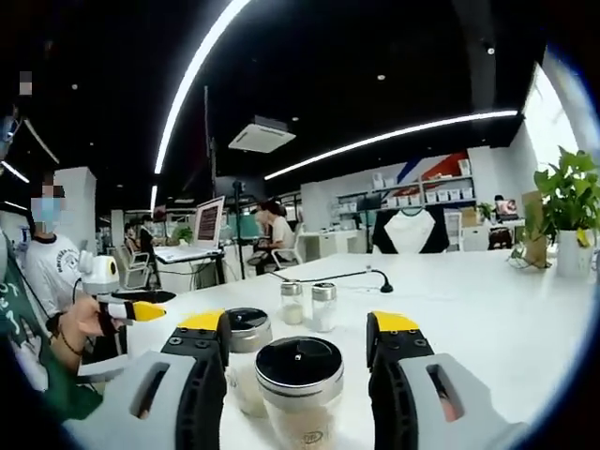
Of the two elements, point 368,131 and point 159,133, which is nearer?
point 159,133

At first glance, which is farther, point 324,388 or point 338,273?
point 338,273

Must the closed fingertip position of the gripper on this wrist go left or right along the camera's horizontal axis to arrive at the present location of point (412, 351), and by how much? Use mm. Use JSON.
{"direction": "right", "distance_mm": 36}

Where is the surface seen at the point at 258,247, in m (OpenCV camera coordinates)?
(-0.484, 0.282, 2.438)

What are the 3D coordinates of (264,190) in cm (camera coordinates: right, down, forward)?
(-38.5, -41.3, 232.6)

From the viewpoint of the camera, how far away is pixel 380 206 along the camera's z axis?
3596 millimetres

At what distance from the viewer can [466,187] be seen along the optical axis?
3276mm

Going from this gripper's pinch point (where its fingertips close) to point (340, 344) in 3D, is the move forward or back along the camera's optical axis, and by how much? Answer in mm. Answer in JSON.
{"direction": "forward", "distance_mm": 151}

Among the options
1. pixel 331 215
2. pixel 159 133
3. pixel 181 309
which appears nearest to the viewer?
pixel 181 309

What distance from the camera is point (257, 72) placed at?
71.39 inches

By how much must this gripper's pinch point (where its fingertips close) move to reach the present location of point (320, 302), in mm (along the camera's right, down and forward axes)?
(29, 79, 200)

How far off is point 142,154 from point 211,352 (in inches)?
175.22

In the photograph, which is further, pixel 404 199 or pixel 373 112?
pixel 404 199

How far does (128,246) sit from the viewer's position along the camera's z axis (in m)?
2.555

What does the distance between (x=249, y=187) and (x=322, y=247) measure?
6.179 feet

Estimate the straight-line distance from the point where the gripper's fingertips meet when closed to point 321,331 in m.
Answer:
0.243

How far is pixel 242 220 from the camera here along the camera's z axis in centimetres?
204.4

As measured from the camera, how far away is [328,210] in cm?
564.5

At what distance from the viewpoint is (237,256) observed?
219.3 cm

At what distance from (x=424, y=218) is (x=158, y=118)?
3407 mm

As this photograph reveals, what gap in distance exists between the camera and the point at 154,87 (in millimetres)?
1493

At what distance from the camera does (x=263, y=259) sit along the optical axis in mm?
2361

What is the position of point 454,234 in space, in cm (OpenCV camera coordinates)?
(191.7, 11.6, 186.9)

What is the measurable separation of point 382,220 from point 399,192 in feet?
13.570

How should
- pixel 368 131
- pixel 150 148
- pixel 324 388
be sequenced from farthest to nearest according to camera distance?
pixel 368 131
pixel 150 148
pixel 324 388

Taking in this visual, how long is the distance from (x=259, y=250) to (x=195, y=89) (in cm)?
228.0

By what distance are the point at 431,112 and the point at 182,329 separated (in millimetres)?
4109
